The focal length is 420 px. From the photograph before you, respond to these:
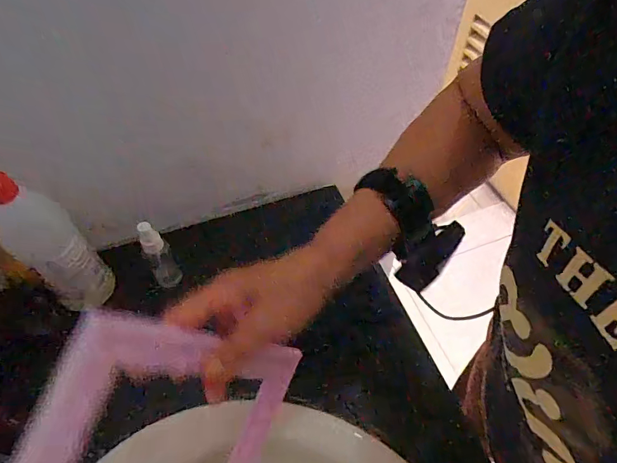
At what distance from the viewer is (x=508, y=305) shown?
0.754ft

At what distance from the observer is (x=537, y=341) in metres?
0.21

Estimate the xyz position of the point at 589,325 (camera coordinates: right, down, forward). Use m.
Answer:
(0.122, 0.041, 0.177)

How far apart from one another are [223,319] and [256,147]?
307 millimetres

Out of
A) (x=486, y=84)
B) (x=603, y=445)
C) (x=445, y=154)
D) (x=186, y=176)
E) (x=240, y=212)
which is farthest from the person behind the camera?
(x=240, y=212)

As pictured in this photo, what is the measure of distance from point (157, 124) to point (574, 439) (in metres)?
0.47

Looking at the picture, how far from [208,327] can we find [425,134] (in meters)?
0.25

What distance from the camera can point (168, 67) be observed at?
40.9 cm

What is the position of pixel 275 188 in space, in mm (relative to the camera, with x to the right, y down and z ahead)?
(-48, -65, 622)

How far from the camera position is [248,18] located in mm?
367

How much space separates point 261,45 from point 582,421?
1.279 feet

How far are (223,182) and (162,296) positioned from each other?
17.4cm

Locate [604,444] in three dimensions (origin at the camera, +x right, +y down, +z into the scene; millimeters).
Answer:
(127, 91, 176)

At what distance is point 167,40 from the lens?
1.269 feet

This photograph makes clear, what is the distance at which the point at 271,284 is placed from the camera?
326 mm

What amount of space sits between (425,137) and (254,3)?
0.613 ft

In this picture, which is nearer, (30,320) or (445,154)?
(445,154)

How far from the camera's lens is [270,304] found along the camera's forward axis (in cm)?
32.6

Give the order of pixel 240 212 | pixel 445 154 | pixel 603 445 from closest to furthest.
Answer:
1. pixel 603 445
2. pixel 445 154
3. pixel 240 212

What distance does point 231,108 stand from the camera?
19.40 inches

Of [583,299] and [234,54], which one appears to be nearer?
[583,299]

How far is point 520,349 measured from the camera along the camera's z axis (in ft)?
0.72

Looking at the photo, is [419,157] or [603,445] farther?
[419,157]
